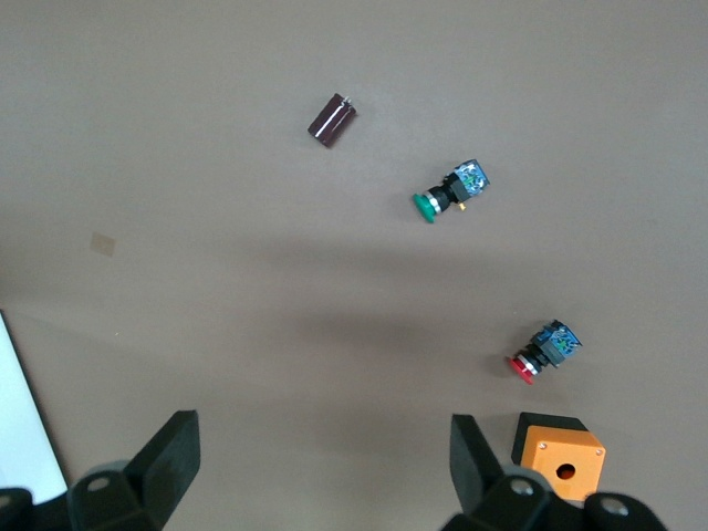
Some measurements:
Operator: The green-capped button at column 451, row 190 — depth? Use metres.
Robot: 0.467 m.
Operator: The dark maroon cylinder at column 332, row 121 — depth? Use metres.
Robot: 0.460 m.
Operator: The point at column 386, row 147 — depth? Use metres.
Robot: 0.486 m.
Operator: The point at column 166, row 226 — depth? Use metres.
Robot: 0.516 m.
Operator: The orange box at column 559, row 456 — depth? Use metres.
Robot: 0.483 m.
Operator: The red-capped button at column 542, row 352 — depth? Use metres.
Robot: 0.502 m.
